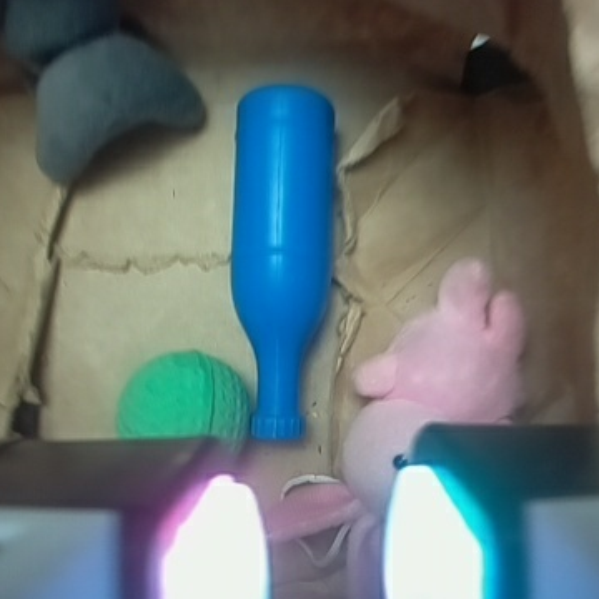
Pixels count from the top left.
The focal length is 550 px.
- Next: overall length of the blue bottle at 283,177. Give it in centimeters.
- 12.0 cm, roughly.
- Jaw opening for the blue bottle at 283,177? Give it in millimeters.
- It measures about 34 mm.
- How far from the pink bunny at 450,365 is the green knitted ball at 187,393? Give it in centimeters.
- Looks like 8.3 cm.
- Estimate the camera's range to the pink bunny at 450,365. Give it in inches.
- I'd say 6.9 in.
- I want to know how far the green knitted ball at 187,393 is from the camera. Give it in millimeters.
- The depth is 168 mm.
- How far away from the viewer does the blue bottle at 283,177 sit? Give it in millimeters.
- Depth: 185 mm.
